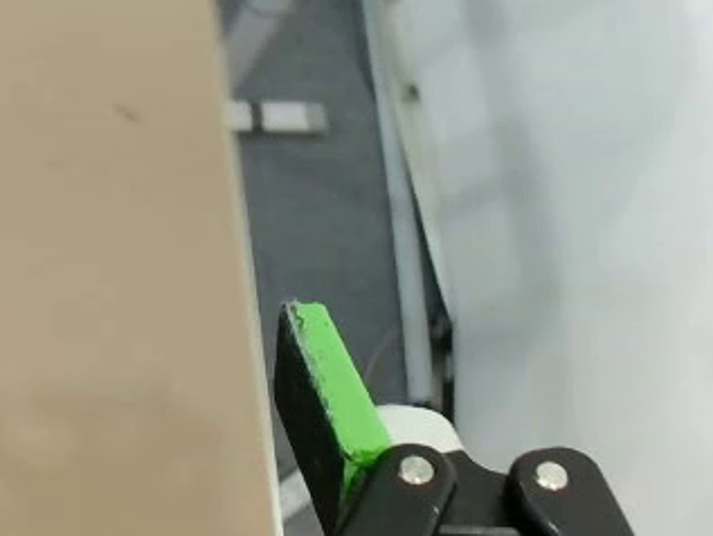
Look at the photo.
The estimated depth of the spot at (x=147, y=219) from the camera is 54.4 centimetres.
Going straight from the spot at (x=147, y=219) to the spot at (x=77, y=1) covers 18.0 centimetres.
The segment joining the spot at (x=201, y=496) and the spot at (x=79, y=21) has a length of 35.1 centimetres.
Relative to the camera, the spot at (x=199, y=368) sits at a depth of 53.0 centimetres.
